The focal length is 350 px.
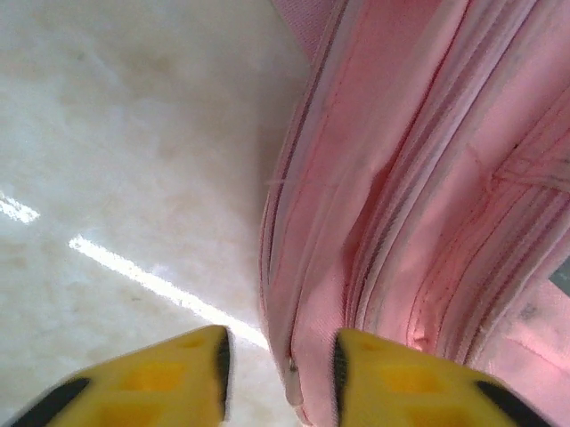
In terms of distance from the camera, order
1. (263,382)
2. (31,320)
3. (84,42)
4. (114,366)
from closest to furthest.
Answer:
1. (114,366)
2. (84,42)
3. (31,320)
4. (263,382)

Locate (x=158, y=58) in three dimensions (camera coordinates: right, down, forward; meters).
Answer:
(-0.050, -0.066, 0.146)

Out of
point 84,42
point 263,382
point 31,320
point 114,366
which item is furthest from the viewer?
point 263,382

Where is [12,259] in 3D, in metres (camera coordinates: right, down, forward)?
(-0.117, 0.019, 0.152)

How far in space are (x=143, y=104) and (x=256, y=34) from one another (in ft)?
0.19

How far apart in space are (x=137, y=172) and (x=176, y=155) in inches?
0.74

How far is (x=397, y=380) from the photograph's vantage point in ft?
0.24

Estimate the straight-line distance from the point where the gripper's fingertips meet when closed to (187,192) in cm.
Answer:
9.7

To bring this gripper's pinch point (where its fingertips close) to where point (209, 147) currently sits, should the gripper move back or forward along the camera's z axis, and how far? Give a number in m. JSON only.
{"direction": "forward", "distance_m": 0.070}

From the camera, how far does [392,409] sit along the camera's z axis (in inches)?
2.23

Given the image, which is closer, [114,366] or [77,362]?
[114,366]

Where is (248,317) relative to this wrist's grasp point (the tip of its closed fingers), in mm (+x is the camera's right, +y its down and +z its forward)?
(-18, 23, 105)

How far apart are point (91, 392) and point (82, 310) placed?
0.413 ft

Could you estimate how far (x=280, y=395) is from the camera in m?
0.22

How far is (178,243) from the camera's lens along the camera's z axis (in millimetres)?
173

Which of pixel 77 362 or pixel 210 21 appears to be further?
pixel 77 362

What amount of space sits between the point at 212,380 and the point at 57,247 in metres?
0.12

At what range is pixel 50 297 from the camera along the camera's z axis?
0.532 feet

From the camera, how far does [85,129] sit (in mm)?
146

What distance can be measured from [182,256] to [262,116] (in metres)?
0.08

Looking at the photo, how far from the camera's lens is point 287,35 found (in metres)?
0.16

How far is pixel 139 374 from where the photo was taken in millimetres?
72

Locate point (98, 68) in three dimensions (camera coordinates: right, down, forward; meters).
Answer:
(-0.073, -0.060, 0.141)

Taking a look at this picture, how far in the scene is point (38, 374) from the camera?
17.1cm

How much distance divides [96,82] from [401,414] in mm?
154

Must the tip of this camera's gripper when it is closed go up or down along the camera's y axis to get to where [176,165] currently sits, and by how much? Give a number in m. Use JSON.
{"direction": "up", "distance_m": 0.058}
